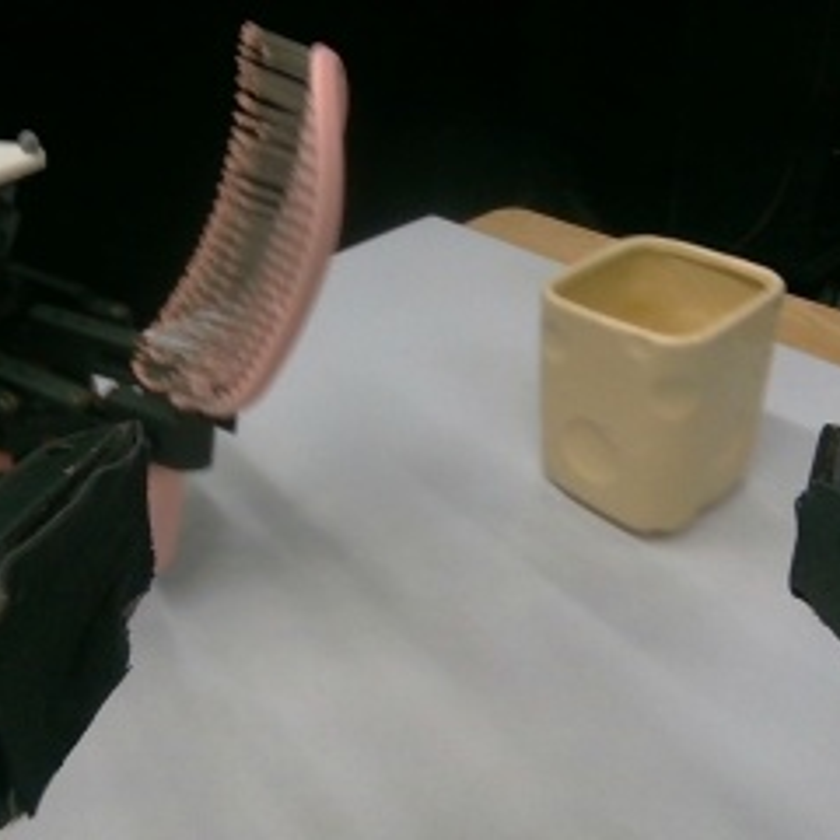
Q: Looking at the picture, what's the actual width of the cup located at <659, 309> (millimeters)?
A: The cup located at <659, 309>: about 94 millimeters.
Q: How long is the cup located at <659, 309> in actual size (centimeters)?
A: Roughly 13.5 centimeters.
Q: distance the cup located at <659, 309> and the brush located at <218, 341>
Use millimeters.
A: Somewhere around 230 millimeters.
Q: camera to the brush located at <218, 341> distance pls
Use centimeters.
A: 23.9 centimeters from the camera.
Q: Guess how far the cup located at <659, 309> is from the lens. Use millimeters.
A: 372 millimeters.
